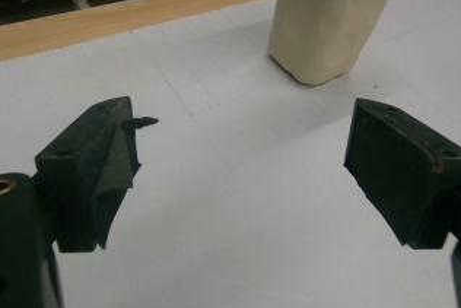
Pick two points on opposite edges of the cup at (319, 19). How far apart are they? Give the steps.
Actual size ~ 9.4 cm
Opposite edges: (276, 10), (371, 30)
Size in the image = sqrt((371 - 276)**2 + (30 - 10)**2) = 97 px
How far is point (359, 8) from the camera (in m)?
0.270
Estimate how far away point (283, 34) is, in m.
0.322
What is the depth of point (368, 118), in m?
0.097
